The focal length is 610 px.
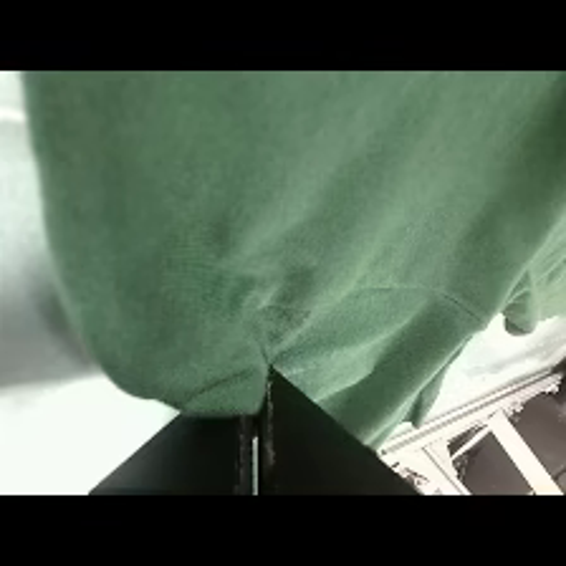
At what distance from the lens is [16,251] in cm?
9.4

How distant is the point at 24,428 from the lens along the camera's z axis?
133mm

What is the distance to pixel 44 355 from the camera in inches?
4.60

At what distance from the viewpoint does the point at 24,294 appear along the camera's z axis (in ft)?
0.333

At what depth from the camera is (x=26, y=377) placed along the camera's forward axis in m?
0.120

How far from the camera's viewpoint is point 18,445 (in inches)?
5.43

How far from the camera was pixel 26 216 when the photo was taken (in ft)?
0.294
